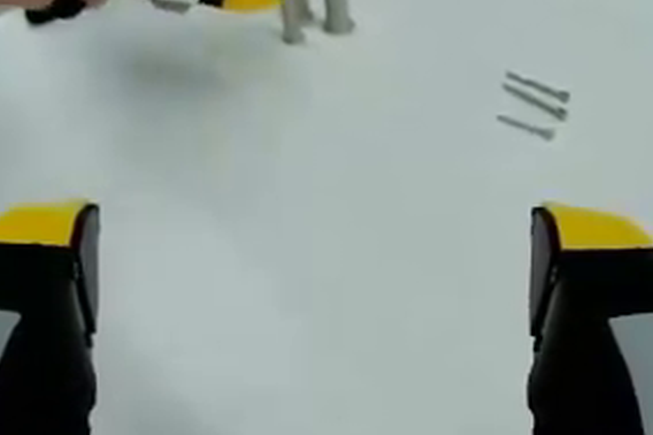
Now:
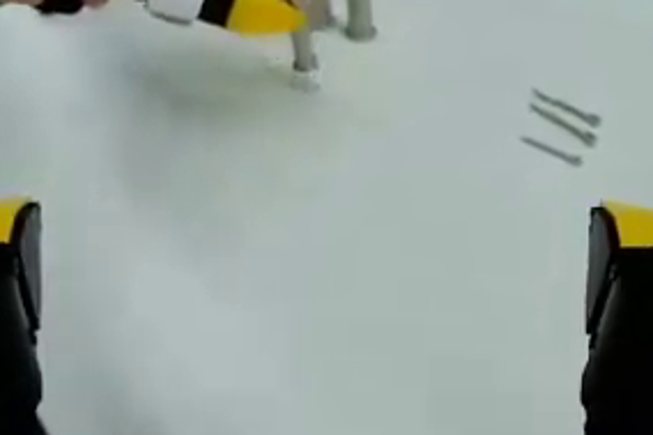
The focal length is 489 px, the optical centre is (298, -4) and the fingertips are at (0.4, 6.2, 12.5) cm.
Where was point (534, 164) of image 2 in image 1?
[508, 142]
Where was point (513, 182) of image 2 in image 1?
[488, 158]
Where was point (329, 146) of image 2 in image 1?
[315, 131]
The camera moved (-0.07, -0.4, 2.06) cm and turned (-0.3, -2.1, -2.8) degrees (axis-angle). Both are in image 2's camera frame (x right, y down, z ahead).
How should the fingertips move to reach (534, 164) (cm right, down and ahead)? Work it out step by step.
Same point in image 1: (508, 142)
Lens distortion: too large to triangulate
Depth ≈ 24.1 cm
Right of the camera ≈ 13.2 cm
Down from the camera ≈ 9.5 cm
From the fingertips = (right, down, depth) - fingertips = (13.2, 9.5, 24.1) - (0.4, 6.2, 12.5) = (12.8, 3.3, 11.6) cm
Would the fingertips close on that exact spot? no
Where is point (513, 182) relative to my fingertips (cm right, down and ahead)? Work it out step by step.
Same point in image 1: (488, 158)
Lens distortion: too large to triangulate
Depth ≈ 23.3 cm
Right of the camera ≈ 11.6 cm
Down from the camera ≈ 10.1 cm
From the fingertips = (right, down, depth) - fingertips = (11.6, 10.1, 23.3) - (0.4, 6.2, 12.5) = (11.2, 3.9, 10.8) cm
Would the fingertips close on that exact spot? no
